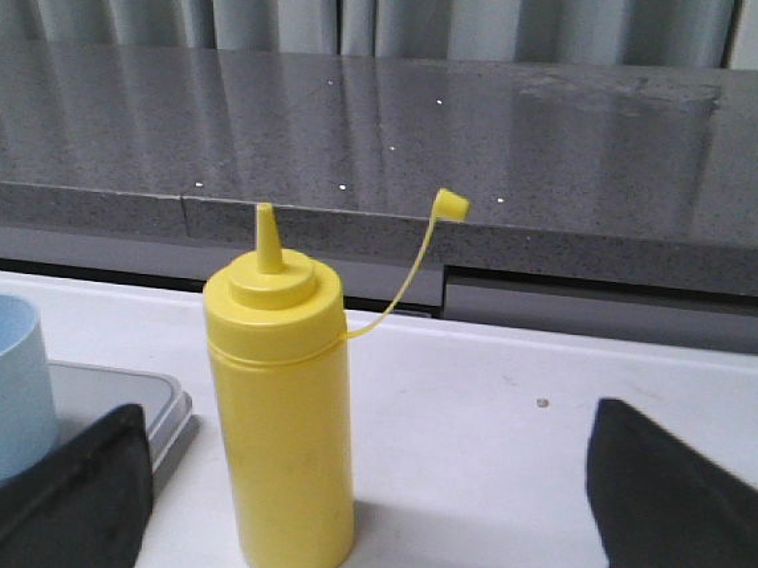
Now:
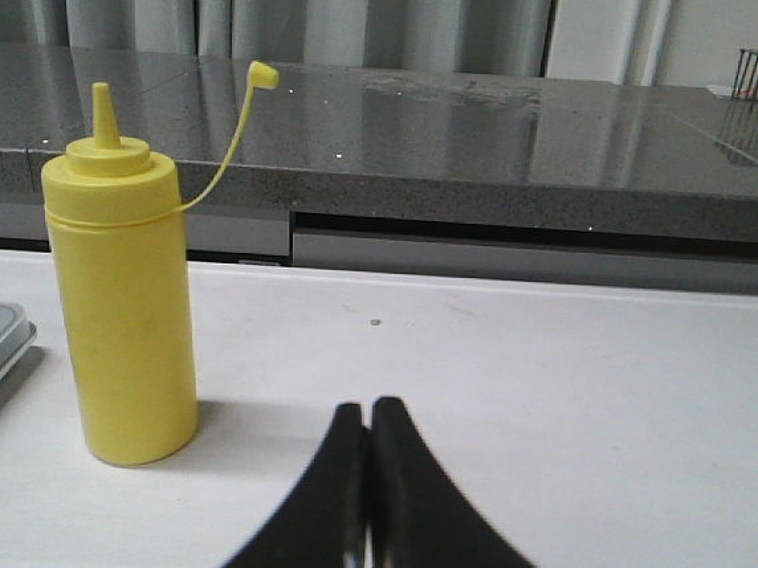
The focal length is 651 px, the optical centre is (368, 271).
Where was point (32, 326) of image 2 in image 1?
[188, 398]
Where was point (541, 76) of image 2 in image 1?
[725, 64]
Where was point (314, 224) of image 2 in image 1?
[470, 274]
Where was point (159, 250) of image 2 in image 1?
[322, 383]
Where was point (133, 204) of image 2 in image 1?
[300, 345]
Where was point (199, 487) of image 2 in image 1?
out of view
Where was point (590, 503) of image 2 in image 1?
out of view
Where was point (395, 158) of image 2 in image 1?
[565, 201]
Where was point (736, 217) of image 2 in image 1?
out of view
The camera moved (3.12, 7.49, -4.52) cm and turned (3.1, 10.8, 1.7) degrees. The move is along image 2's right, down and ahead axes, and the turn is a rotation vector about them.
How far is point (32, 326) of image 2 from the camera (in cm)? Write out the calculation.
Match in image 1: (188, 398)
Lens distortion: small
Without the rotation = (188, 398) rotated by (-3.1, -10.8, -1.7) degrees = (48, 454)
Shift in y = 454 - 326 = 128 px
Pixels from centre = 454 - 271 = 183 px
Depth = (focal length · move down - pixels from centre · move ahead) / shift = (651 · 7.49 - 183 · (-4.52)) / 128 = (4875.99 - (-827.16)) / 128 = 5703.15 / 128 = 44.6 cm
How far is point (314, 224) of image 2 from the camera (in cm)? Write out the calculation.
Match in image 1: (470, 274)
Lens distortion: small
Without the rotation = (470, 274) rotated by (-3.1, -10.8, -1.7) degrees = (347, 308)
Shift in y = 308 - 224 = 84 px
Pixels from centre = 308 - 271 = 37 px
Depth = (focal length · move down - pixels from centre · move ahead) / shift = (651 · 7.49 - 37 · (-4.52)) / 84 = (4875.99 - (-167.24)) / 84 = 5043.23 / 84 = 60.0 cm
